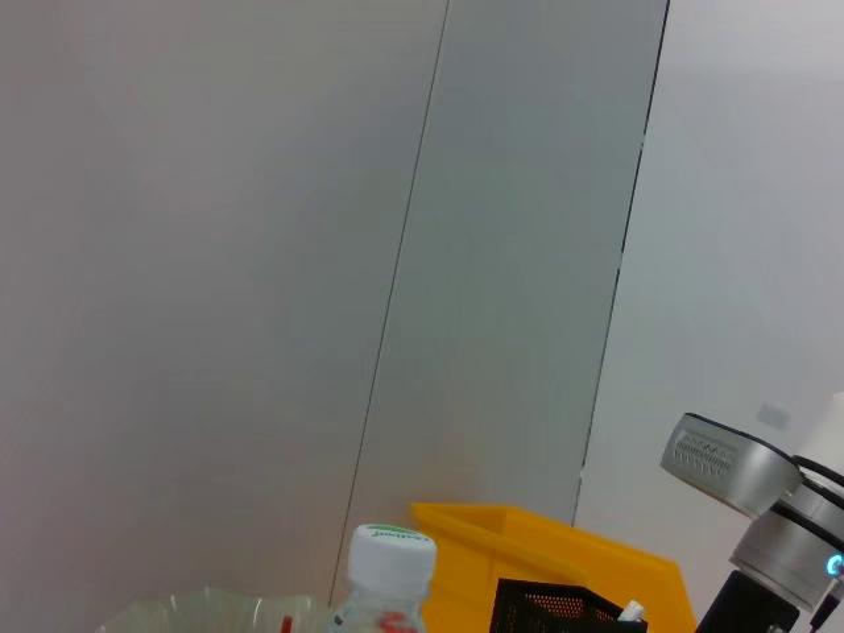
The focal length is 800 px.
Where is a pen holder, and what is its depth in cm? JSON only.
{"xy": [529, 607], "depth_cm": 50.3}
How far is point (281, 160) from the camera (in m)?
0.579
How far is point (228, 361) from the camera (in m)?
0.563
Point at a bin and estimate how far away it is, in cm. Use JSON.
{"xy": [488, 543], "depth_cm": 63.5}
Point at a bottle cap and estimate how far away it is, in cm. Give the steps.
Position in the image: (391, 559)
Opposite edges: (350, 553), (433, 569)
Span in the image = √((433 - 350)² + (569 - 553)²) = 85 px
Physical span ≈ 3.1 cm
Distance = focal length · physical span / span in the image = 800 · 3.1 / 85 = 29.2 cm
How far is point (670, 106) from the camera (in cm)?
100.3
